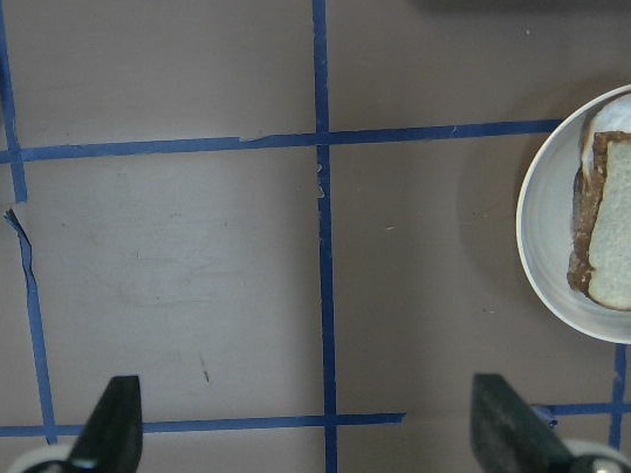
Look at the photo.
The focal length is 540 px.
the bread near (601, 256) forward distance from tips along the tool axis (centimeters): 24.8
L/R of the bread w.r.t. gripper: right
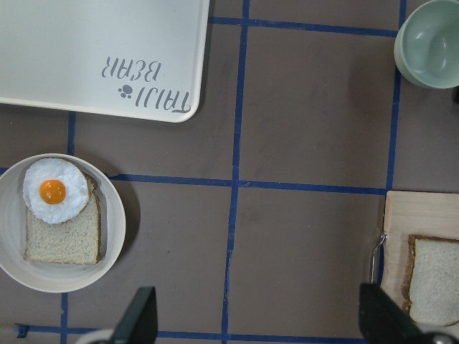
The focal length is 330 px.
the plate near (51, 277) forward distance from tips along the tool axis (centimeters): 31.8
L/R of the plate near (51, 277) w.r.t. gripper: left
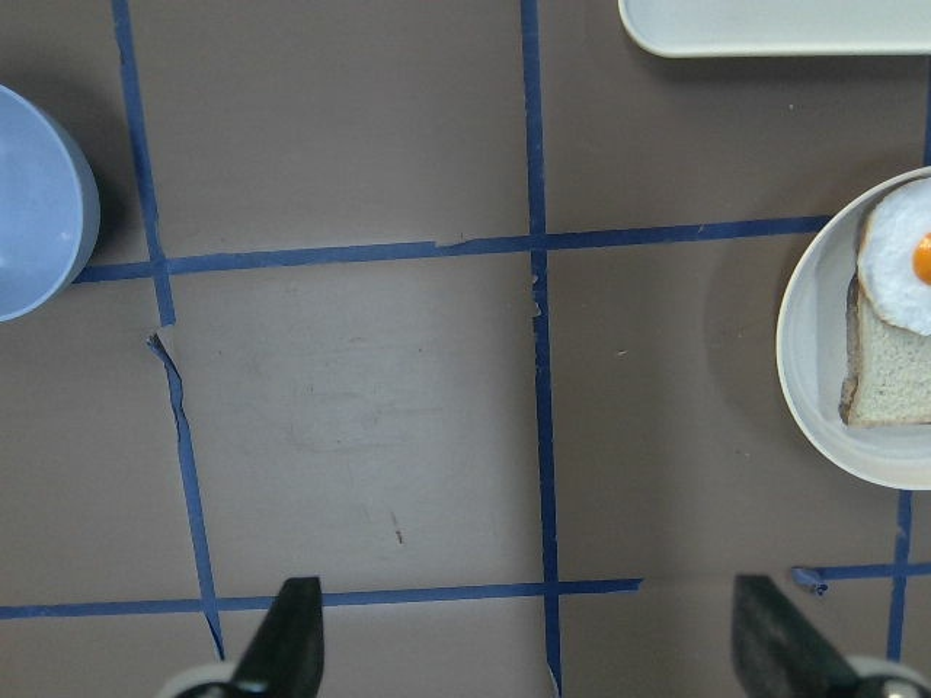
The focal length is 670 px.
the plate near (890, 457) forward distance from tips along the tool axis (centimeters): 27.5
L/R of the bread w.r.t. gripper: right
